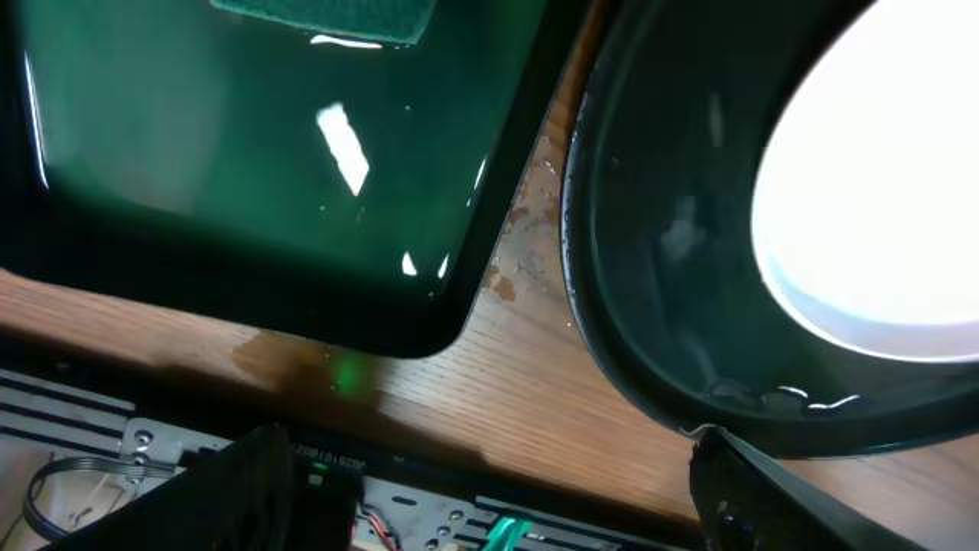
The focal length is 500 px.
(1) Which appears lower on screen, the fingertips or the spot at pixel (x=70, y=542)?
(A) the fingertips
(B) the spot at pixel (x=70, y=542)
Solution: (B)
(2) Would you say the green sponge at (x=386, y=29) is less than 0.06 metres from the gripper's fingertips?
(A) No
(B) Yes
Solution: (A)
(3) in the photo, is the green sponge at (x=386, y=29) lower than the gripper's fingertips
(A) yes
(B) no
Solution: (B)
